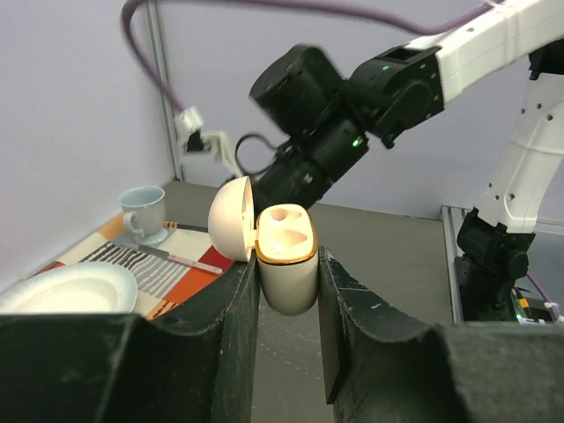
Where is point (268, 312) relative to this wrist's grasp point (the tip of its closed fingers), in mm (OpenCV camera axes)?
(-29, 136, 382)

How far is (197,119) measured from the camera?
303mm

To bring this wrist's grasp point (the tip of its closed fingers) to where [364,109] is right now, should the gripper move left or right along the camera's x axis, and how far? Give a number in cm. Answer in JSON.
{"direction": "right", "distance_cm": 6.7}

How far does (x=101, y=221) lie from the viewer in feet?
2.578

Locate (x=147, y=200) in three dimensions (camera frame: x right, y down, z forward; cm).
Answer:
(-27.8, -2.3, 68.6)

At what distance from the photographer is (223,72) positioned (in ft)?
2.740

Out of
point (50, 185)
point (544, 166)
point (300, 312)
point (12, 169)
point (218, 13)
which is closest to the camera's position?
point (300, 312)

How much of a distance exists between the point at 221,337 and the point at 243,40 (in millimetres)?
837

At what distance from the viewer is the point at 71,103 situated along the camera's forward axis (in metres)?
0.670

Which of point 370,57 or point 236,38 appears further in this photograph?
point 236,38

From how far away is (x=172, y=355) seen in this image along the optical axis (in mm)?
45

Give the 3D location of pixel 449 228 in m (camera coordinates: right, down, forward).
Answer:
(0.351, 0.036, 0.736)

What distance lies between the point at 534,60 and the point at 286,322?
0.458m

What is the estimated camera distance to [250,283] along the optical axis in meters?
0.108

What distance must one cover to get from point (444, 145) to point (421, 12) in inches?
10.74

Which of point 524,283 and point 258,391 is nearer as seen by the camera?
point 258,391

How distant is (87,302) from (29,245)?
0.703 feet

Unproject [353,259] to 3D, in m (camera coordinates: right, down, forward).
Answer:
(0.127, 0.089, 0.648)

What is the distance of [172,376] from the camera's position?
47 mm

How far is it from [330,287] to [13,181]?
2.267 ft

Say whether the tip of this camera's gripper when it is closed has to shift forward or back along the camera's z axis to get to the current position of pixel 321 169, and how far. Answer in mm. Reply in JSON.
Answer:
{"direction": "forward", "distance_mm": 164}

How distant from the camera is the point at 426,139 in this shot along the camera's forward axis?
761 millimetres

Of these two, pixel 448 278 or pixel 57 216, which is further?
pixel 57 216

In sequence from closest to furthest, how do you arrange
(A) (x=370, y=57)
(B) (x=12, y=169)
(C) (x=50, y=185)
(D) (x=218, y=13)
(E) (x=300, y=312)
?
(E) (x=300, y=312)
(B) (x=12, y=169)
(C) (x=50, y=185)
(A) (x=370, y=57)
(D) (x=218, y=13)

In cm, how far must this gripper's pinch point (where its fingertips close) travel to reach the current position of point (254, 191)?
17.6

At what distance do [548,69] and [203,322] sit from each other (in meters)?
0.469

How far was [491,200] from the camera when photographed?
0.463 meters
